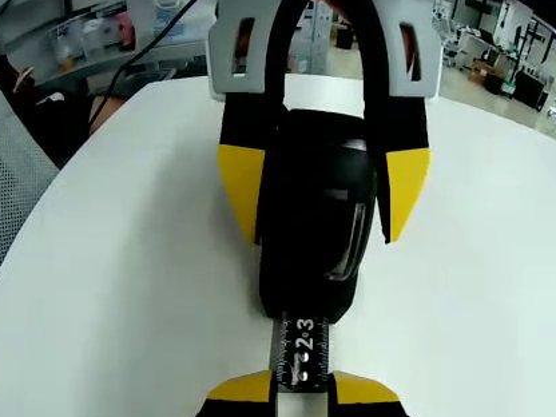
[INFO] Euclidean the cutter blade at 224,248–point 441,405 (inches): not in this picture
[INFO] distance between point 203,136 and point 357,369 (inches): 9.5
